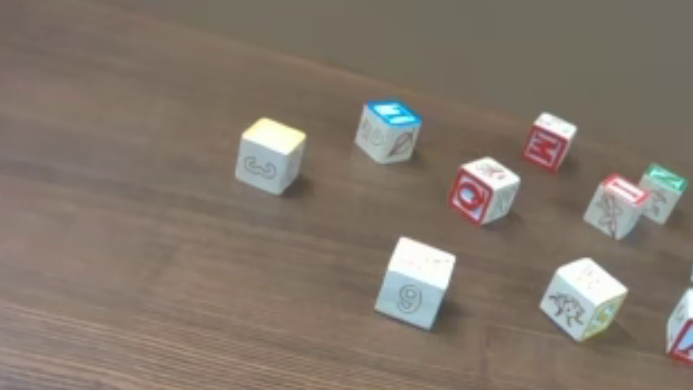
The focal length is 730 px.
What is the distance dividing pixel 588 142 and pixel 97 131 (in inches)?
15.33

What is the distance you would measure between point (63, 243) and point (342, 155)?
19.2cm

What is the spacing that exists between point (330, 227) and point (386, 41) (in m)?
0.237

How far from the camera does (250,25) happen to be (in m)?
0.609

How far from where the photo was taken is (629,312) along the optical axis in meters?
0.414

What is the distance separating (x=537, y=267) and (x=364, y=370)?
15.2 centimetres

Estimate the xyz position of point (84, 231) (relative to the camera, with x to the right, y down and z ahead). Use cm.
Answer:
(-12.7, 1.8, 37.0)

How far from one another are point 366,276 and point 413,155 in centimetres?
15.0

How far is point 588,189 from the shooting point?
1.759ft

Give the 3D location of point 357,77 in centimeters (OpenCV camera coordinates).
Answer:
(1.1, -9.7, 60.6)

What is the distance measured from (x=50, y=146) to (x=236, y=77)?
0.165 m

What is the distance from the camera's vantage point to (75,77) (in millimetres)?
495

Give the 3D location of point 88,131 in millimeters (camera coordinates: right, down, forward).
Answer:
(-150, -38, 447)

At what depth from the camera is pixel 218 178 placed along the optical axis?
17.14 inches

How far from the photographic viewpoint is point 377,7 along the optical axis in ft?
1.927

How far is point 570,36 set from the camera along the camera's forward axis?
0.579 m

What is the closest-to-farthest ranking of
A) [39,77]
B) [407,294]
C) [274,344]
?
[274,344], [407,294], [39,77]

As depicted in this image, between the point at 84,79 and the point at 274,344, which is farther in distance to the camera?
the point at 84,79

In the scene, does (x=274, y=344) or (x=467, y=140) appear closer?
(x=274, y=344)

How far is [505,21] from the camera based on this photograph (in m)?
0.579

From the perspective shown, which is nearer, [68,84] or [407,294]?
[407,294]

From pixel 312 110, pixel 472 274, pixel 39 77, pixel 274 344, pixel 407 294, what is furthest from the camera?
pixel 312 110

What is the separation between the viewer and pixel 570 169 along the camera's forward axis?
558 millimetres
